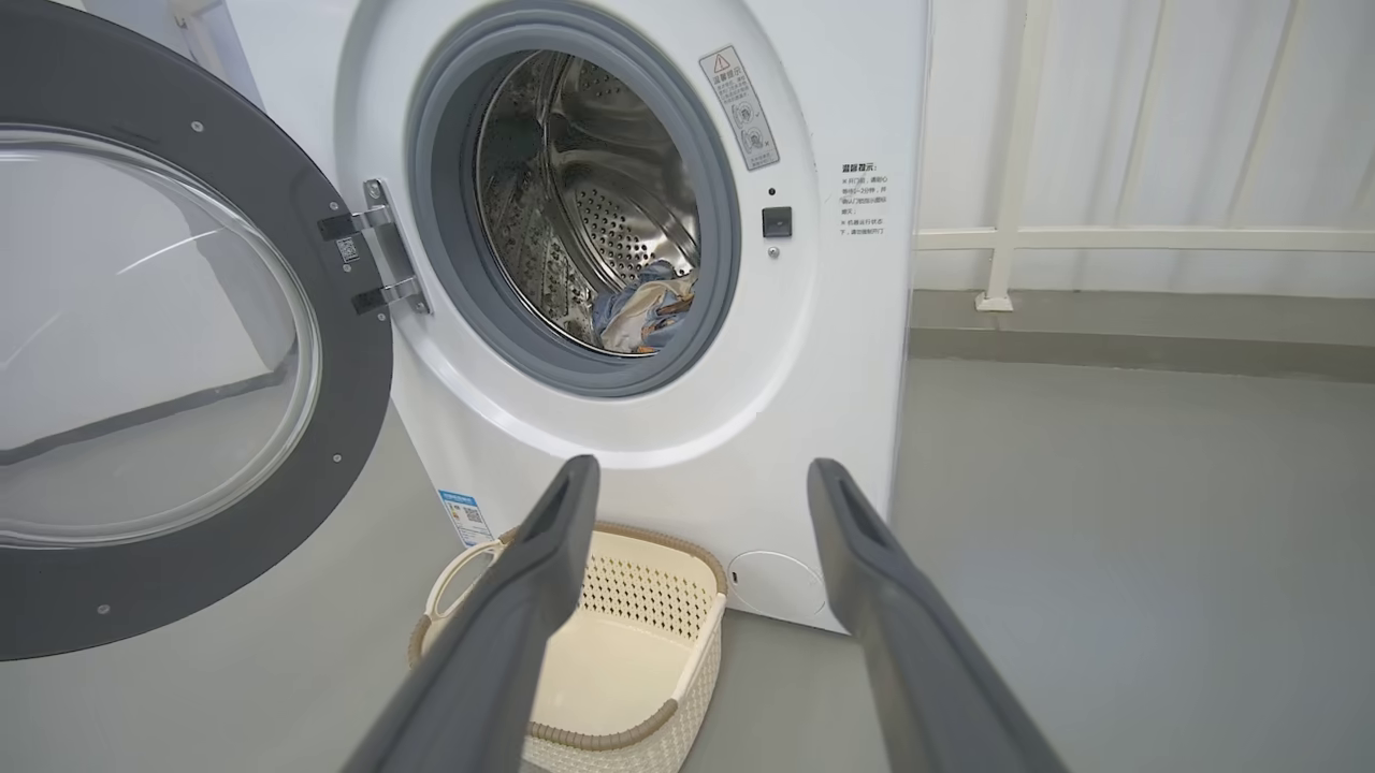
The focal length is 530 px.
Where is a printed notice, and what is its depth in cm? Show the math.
Pixel: (723, 68)
Endpoints: (715, 51), (767, 165)
Apparent span = √((767 - 715)² + (165 - 51)²) = 125 px
Real span ≈ 8.0 cm
Distance from the camera = focal length · real span / apparent span = 530 · 8.0 / 125 = 33.9 cm
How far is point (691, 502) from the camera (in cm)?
54.6
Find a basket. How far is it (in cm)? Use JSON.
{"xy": [632, 653], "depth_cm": 60.7}
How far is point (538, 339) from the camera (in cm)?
57.9
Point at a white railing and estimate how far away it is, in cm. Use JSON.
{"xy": [1010, 237], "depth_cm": 103.2}
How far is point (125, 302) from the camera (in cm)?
35.7
